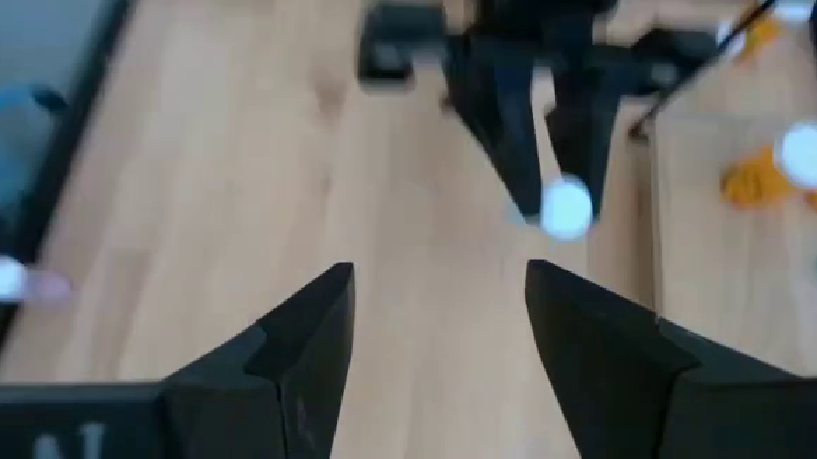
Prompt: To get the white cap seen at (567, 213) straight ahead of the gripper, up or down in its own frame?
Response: Go down.

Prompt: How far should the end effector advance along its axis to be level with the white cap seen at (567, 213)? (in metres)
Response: The white cap seen at (567, 213): 0.099 metres.

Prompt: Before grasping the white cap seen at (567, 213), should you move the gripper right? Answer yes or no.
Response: Yes

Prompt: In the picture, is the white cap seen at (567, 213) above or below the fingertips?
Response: The white cap seen at (567, 213) appears above the fingertips in the picture.

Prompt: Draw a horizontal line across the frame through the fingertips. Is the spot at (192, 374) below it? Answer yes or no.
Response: Yes.

